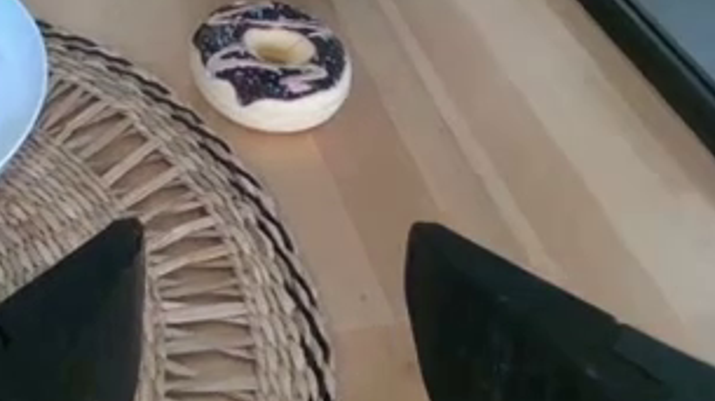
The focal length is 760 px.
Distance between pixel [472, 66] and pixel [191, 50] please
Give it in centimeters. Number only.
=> 17.8
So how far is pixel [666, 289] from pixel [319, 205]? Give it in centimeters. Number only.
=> 17.1
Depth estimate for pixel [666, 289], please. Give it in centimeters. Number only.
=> 40.0
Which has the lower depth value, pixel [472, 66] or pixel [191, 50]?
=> pixel [191, 50]
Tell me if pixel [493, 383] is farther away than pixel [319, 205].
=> No
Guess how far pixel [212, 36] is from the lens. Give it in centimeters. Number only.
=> 37.4
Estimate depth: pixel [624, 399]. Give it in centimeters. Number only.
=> 6.8
